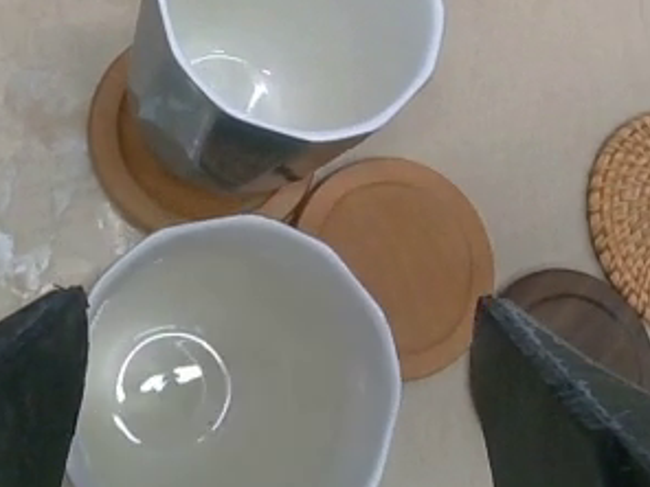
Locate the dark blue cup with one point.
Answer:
[236,420]

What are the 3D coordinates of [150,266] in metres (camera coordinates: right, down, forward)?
(-0.042, 0.005, 0.209)

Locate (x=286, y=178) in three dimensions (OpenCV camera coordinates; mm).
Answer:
(-13, -22, 293)

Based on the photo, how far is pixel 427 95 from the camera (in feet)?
1.223

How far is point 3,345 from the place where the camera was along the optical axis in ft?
0.376

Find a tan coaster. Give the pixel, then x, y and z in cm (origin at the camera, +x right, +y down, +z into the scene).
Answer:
[128,159], at (-7.4, -3.2, 32.0)

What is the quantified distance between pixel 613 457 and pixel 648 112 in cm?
36.0

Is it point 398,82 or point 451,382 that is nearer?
point 398,82

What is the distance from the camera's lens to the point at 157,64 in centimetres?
23.4

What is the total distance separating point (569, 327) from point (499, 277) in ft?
0.122

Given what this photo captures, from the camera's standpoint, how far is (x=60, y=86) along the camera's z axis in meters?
0.321

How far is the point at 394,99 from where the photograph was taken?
0.234 metres

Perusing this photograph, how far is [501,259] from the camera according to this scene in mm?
371

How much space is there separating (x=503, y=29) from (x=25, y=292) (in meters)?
0.239

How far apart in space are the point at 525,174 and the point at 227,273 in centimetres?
20.0

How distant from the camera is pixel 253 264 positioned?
222mm

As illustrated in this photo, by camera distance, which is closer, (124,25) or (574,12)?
(124,25)

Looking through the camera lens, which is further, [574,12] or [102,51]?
[574,12]

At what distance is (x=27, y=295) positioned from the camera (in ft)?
1.006
